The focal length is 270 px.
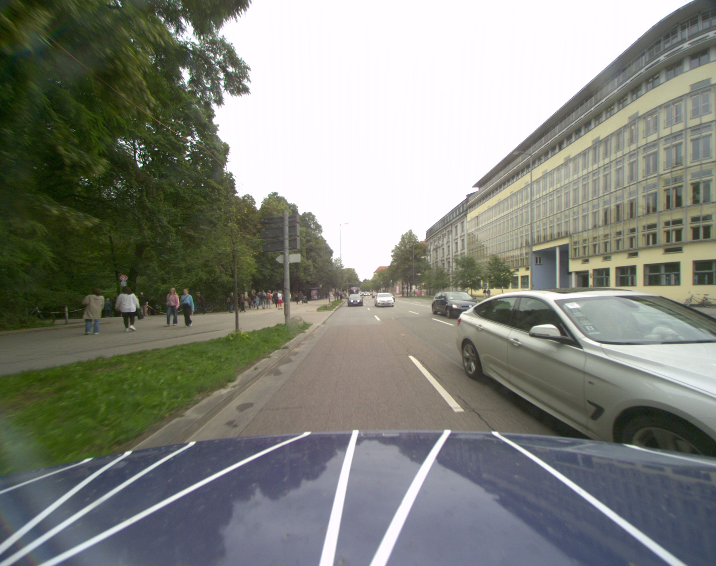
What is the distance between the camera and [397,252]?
79.7 m

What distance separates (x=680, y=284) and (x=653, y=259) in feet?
8.70

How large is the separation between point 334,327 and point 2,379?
387 inches

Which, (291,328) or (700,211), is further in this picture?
(700,211)

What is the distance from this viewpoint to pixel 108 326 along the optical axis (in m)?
13.0

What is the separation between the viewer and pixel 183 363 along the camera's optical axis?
18.7 ft

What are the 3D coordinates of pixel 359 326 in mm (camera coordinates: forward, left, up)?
(13158, -36, -2116)

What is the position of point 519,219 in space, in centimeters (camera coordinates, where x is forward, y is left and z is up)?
(4231, -2478, 956)

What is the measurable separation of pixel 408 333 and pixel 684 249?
2702 cm

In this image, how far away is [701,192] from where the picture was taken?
21.3 metres

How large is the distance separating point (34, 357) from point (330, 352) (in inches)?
288

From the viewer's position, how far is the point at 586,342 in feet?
10.6

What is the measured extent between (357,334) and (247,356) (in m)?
5.03

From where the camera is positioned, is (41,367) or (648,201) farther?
(648,201)

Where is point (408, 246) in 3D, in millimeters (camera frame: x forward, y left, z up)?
(79378, -14536, 10373)

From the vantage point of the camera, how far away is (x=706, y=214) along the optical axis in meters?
21.1

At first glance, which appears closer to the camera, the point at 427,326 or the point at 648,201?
the point at 427,326

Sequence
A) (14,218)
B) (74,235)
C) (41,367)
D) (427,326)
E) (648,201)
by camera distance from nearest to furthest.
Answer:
(14,218)
(74,235)
(41,367)
(427,326)
(648,201)

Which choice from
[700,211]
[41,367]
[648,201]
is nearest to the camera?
[41,367]

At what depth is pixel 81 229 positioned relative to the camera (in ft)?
12.0

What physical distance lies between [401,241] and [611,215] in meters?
54.3

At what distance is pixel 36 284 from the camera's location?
11137 mm

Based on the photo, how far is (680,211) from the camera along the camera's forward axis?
22194mm
